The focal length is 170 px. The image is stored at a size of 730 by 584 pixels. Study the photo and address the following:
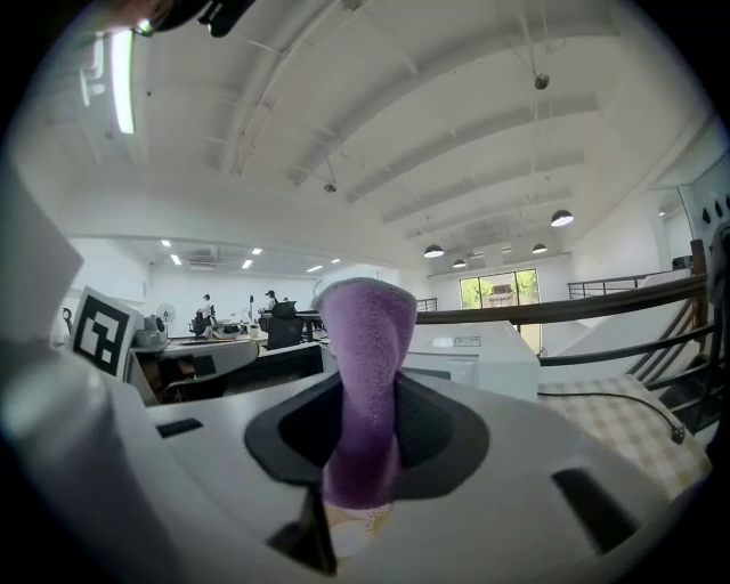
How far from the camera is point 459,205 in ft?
14.133

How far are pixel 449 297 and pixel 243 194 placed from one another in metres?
7.792

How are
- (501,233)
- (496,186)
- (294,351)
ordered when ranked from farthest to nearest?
(501,233) → (496,186) → (294,351)

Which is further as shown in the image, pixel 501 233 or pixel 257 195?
pixel 501 233

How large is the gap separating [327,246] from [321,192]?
4.372ft

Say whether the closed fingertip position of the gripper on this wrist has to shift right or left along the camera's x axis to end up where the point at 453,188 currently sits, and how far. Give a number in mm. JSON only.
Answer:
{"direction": "right", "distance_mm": 2281}

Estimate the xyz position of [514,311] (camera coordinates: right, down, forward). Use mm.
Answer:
(648, 108, 605)

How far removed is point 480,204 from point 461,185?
1.007 metres

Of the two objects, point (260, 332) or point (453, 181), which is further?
point (453, 181)

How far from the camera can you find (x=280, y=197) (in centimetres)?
334.2

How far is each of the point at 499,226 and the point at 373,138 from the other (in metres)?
5.224

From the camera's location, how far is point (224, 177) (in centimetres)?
222.2

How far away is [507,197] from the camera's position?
3.657 m

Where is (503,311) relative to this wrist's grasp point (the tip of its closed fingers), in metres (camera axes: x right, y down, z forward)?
(0.626, 0.059, 0.540)

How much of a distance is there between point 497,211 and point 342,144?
4.668m

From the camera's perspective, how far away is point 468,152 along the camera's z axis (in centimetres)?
255.7

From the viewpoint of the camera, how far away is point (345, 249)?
4595mm

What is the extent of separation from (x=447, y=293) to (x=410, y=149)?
589.8 centimetres

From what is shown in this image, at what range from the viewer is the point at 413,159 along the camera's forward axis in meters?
2.910

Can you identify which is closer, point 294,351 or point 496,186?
point 294,351

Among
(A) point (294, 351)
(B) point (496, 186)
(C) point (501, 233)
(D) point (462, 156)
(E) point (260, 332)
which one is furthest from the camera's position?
(C) point (501, 233)

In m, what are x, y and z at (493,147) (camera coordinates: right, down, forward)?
(2.466, -2.700, 2.302)

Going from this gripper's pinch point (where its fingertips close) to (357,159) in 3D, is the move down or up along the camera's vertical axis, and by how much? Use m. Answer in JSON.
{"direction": "up", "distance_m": 2.531}

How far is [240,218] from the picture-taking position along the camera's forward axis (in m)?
2.862

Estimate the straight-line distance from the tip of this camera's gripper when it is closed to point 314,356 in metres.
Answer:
0.329

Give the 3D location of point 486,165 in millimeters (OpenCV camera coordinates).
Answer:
(2645, -2659, 2836)

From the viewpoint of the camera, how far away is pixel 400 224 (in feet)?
17.839
